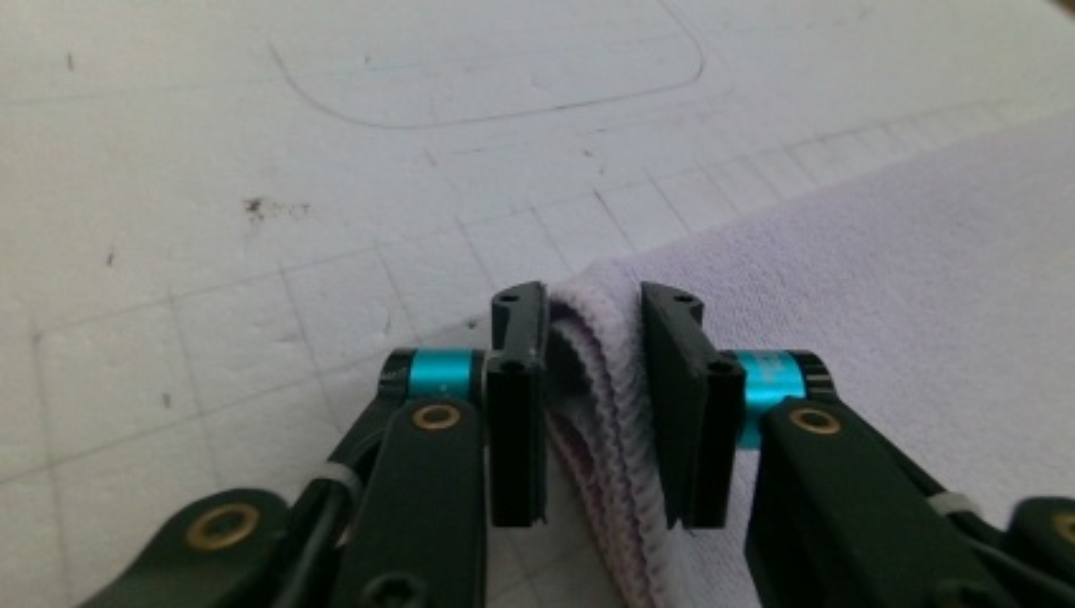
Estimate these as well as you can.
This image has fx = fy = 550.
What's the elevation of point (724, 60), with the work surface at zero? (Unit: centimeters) Roughly 0.0 cm
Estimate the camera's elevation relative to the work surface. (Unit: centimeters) Roughly 10.0 cm
